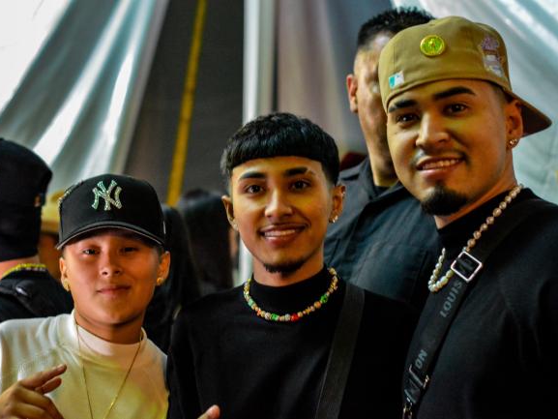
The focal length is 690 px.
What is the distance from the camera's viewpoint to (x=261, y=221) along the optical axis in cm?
129

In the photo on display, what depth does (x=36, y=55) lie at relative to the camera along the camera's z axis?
108 inches

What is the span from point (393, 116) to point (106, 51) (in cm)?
195

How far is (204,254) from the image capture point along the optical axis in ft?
8.43

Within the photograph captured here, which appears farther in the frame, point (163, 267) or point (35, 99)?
point (35, 99)

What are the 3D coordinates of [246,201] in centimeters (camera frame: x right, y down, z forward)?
(-6, -1, 132)

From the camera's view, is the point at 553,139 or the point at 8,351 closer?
the point at 8,351

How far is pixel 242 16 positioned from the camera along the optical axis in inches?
118

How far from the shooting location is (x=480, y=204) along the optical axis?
3.76ft

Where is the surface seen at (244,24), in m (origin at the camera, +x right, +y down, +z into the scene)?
(-0.15, -0.80, 2.97)

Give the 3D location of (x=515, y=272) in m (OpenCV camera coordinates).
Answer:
(0.34, 0.09, 1.00)

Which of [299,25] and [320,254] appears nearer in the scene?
[320,254]

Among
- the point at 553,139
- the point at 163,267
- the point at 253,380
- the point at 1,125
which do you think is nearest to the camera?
the point at 253,380

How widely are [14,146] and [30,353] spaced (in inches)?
27.4

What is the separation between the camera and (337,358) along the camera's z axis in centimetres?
122

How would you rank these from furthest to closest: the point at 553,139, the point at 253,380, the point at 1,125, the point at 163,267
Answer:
the point at 1,125, the point at 553,139, the point at 163,267, the point at 253,380

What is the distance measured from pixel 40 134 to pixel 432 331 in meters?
2.15

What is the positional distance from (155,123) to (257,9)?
2.17 feet

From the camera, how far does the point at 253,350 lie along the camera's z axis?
4.21ft

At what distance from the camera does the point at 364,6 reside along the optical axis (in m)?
2.61

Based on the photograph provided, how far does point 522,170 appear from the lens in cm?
195

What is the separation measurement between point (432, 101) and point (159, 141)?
203 centimetres

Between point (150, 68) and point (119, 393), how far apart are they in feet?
6.24
